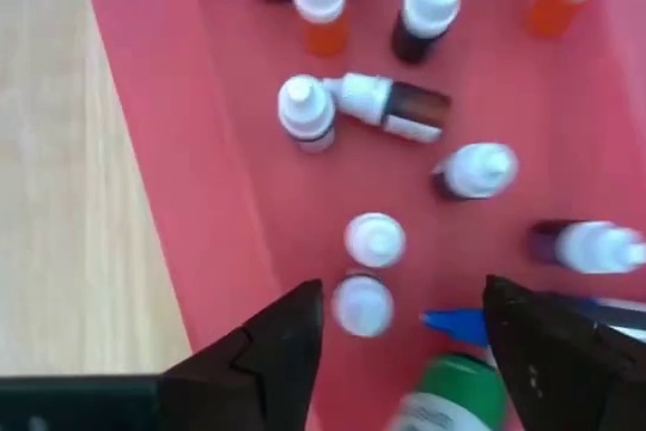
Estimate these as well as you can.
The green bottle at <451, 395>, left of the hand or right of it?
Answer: The green bottle at <451, 395>? right.
